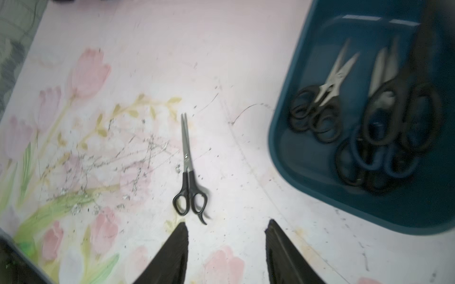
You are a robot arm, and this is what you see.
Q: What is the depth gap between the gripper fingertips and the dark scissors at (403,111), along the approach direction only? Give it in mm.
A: About 99 millimeters along the axis.
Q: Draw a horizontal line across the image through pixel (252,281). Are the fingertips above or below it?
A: The fingertips appear above pixel (252,281) in the image.
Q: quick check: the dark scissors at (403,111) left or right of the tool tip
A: I'm going with right.
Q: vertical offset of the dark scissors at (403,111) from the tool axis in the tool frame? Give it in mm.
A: 37 millimeters up in the tool frame.
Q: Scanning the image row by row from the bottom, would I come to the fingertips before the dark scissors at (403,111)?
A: Yes.
